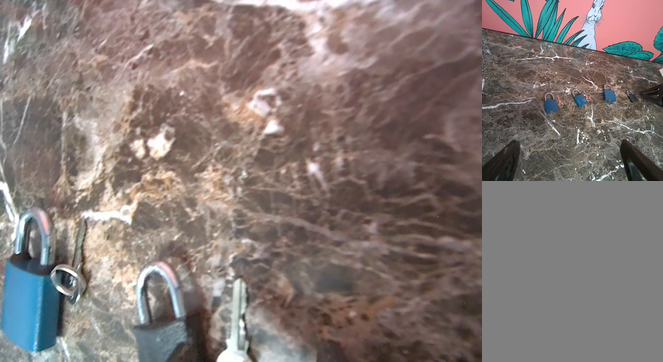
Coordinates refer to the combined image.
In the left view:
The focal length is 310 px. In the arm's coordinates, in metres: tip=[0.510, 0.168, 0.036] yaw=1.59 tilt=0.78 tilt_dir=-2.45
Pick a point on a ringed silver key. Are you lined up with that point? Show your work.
Ringed silver key: at (236, 340)
Spot straight below the gripper: (272, 342)
Error right in the image ≈ -0.014 m
Error up in the image ≈ -0.001 m
Image right, in the arm's axes = (cos(yaw), sin(yaw)) = (cos(1.59), sin(1.59)) = (-0.019, 1.000)
Image up, in the arm's axes = (-sin(yaw), cos(yaw)) = (-1.000, -0.019)
Move = error right · image right + error up · image up = -0.014 · (-0.019, 1.000) + (-0.001) · (-1.000, -0.019) = (0.001, -0.014) m
New position = tip + move = (0.510, 0.168) + (0.001, -0.014) = (0.511, 0.154) m
Length of the move = √(0.001² + (-0.014)²) = 0.014 m
Lined up (within 0.02 m)? 0.014 < 0.02, so yes
